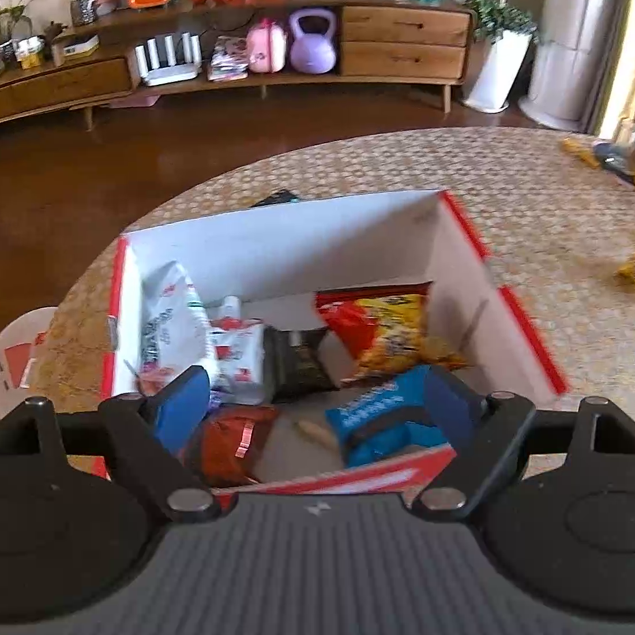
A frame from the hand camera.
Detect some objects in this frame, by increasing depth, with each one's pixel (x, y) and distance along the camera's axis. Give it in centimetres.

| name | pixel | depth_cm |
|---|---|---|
| blue snack bag | [392, 416] | 26.9 |
| white snack bag | [175, 337] | 31.1 |
| red yellow snack bag | [382, 327] | 31.2 |
| black snack bag | [293, 370] | 33.0 |
| white snack bag | [239, 349] | 33.5 |
| white cardboard box | [275, 258] | 37.9 |
| purple kettlebell | [310, 53] | 150.6 |
| white wifi router | [151, 72] | 158.9 |

